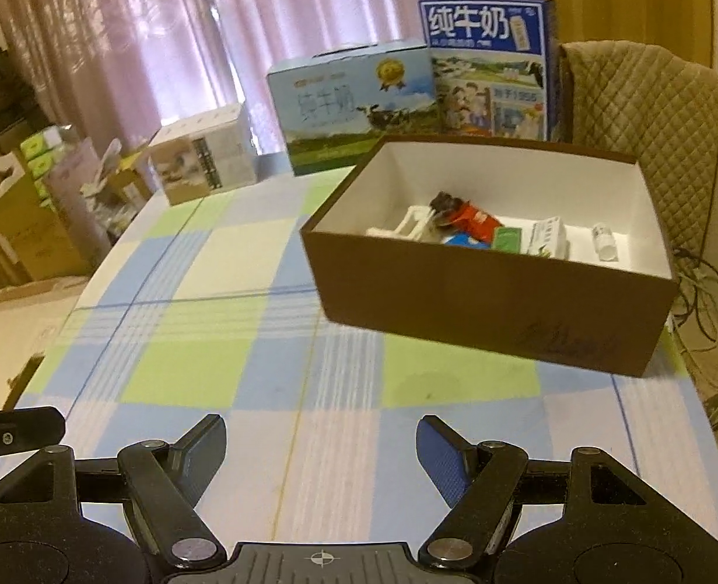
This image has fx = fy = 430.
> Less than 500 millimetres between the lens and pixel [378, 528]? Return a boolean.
true
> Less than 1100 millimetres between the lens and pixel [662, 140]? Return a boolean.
true
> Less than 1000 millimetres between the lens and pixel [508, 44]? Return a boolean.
true
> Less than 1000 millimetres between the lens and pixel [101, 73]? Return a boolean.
false
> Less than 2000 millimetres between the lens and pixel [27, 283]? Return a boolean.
true
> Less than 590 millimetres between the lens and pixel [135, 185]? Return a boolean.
false
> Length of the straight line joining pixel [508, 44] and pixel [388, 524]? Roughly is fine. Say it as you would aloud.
six hundred ninety-one millimetres
